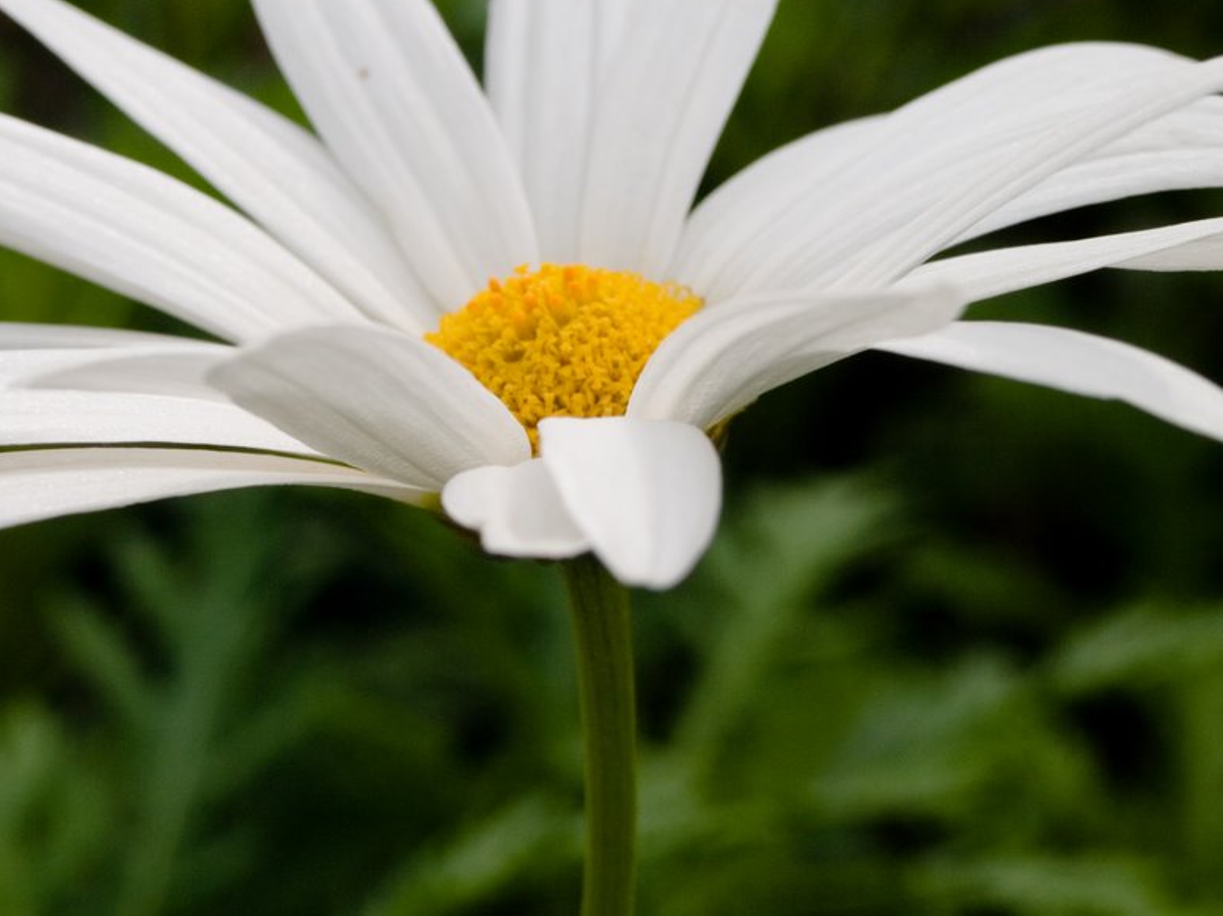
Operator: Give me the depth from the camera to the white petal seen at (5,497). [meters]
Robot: Close to 0.104 meters.
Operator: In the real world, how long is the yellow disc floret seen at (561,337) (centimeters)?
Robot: I'd guess 1.3 centimeters.
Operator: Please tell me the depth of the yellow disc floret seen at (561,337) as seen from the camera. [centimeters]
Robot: The yellow disc floret seen at (561,337) sits about 12.5 centimeters away.
